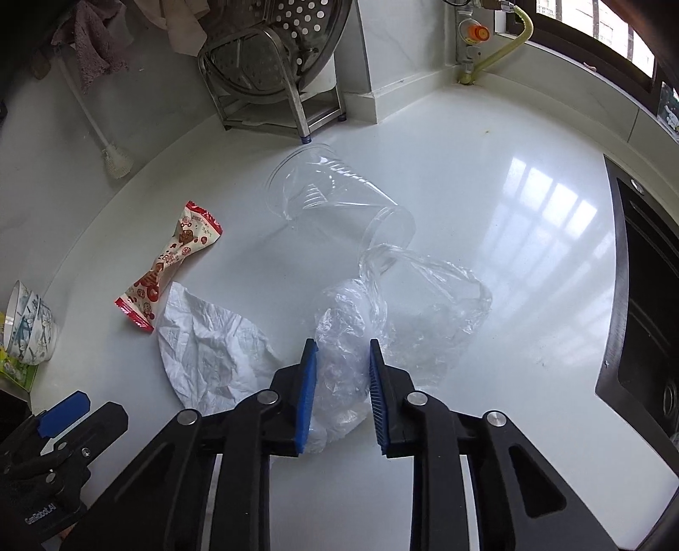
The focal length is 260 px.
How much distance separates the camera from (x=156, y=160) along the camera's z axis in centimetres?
31.1

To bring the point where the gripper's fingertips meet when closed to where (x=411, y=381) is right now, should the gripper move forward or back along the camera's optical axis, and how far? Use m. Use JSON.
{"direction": "back", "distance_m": 0.041}

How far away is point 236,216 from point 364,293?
0.579ft

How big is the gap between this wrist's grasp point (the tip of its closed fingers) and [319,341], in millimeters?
21

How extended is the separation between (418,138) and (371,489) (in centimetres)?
33.5

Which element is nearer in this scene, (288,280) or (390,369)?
(390,369)

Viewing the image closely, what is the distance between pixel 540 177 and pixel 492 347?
0.218m

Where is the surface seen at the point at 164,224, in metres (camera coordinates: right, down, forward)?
(-0.218, -0.079, 0.262)

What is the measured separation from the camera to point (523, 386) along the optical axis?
0.126m

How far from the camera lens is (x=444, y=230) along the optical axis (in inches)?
7.50

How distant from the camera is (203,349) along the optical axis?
155 mm

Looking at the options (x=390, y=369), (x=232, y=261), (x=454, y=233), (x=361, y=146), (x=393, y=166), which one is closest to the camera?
(x=390, y=369)

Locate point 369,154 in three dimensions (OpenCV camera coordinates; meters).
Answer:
(0.031, -0.146, 0.254)

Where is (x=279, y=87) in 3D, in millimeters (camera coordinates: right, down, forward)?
(-73, -240, 236)

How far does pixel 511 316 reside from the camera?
14.9 cm

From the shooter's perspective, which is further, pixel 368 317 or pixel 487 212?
pixel 487 212

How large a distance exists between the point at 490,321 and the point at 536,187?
0.573 ft

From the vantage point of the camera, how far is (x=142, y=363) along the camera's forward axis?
0.574 ft

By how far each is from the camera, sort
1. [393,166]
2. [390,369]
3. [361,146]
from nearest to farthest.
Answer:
[390,369], [393,166], [361,146]

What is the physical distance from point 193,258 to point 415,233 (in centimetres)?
20.1

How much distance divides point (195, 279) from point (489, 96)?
1.820 feet

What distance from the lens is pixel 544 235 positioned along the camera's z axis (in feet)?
0.571

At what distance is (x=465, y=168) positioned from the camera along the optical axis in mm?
225

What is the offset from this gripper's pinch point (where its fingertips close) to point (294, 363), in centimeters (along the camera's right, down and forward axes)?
(-3.1, 1.1, 3.0)

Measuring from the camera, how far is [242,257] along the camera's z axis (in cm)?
21.0

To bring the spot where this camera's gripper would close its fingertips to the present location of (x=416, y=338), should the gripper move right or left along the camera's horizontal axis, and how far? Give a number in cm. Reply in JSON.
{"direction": "right", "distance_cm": 3.9}
